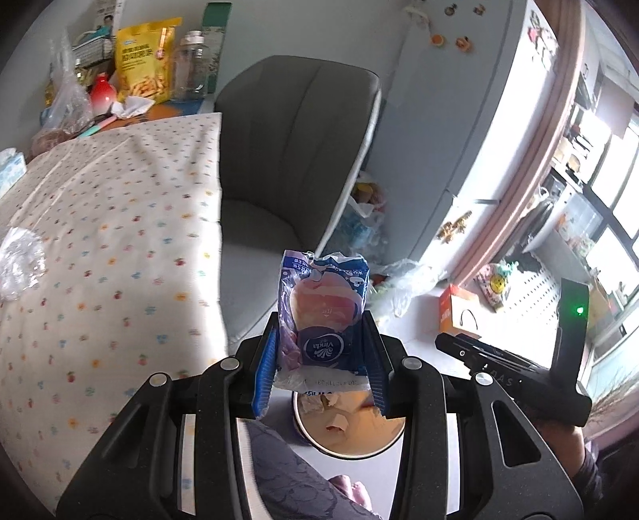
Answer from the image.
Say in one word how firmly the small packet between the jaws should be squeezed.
Gently

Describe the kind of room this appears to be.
It looks like a home dining area with a covered table, a padded chair and a refrigerator.

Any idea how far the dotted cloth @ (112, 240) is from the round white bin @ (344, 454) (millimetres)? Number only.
497

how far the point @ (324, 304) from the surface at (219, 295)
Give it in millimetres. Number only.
429

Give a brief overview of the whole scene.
Black gripper jaws hold a small blue and pink packet above an open round bin. A table with a patterned cover stands on the left beside a grey chair, and a refrigerator stands behind them. On the right, a second black gripper is visible near a bright area with large windows.

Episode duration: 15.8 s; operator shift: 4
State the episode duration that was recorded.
The recorded episode duration is 15.8 s.

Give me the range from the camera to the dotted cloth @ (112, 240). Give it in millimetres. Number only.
161

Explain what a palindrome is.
A palindrome is a word or phrase that reads the same forwards and backwards, such as "level".

